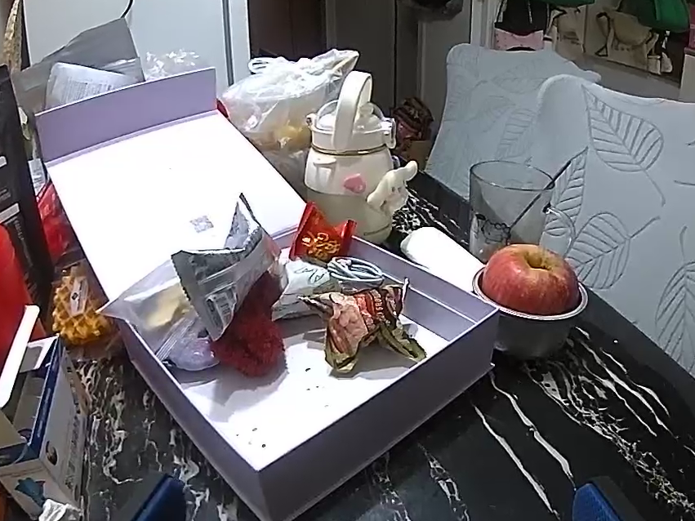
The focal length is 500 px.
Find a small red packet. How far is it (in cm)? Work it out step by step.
Position in the image: (324, 241)
Edge pixels: (296, 228), (349, 246)
Size in the image = √((349 - 296)² + (246 - 228)²) = 56 px
True size ≈ 5.0 cm
Distance = focal length · true size / size in the image = 500 · 5.0 / 56 = 44.6 cm
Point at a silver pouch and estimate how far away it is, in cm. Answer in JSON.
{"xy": [222, 273], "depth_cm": 33.8}
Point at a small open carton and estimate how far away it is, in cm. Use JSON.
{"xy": [38, 412], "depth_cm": 25.9}
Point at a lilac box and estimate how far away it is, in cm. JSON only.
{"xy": [345, 437], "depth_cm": 29.3}
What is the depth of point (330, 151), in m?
0.483
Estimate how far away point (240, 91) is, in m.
0.541
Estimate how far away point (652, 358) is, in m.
0.411
